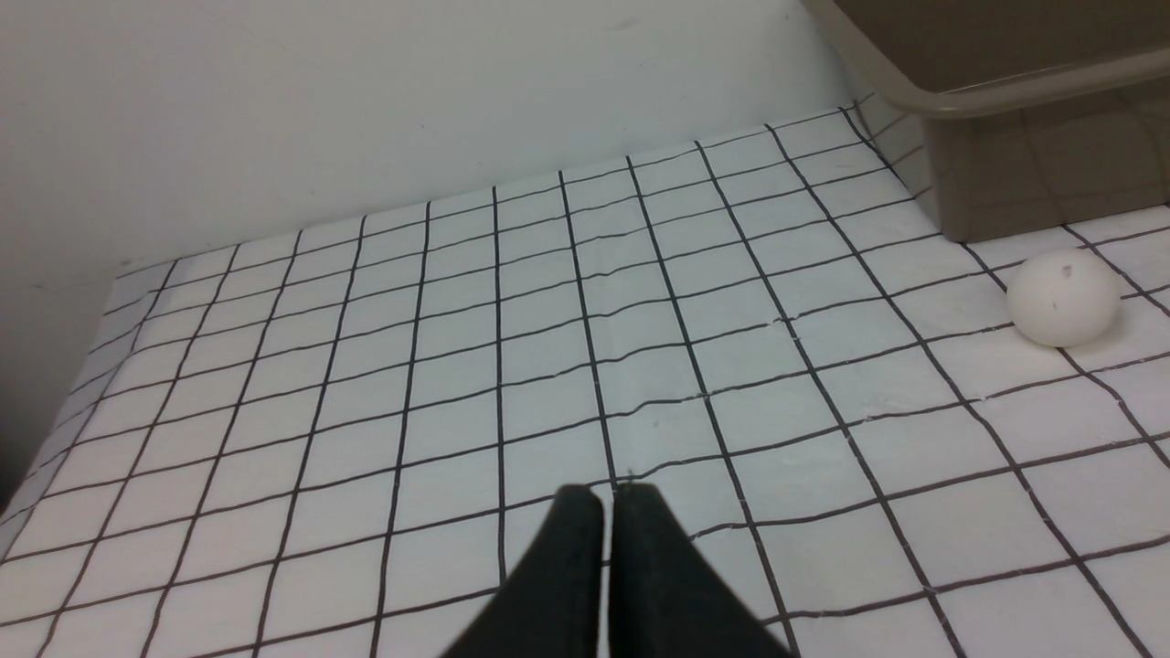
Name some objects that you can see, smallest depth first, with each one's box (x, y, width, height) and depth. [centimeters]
- white ball: [1006, 249, 114, 98]; 32.9 cm
- brown plastic bin: [803, 0, 367, 241]; 36.0 cm

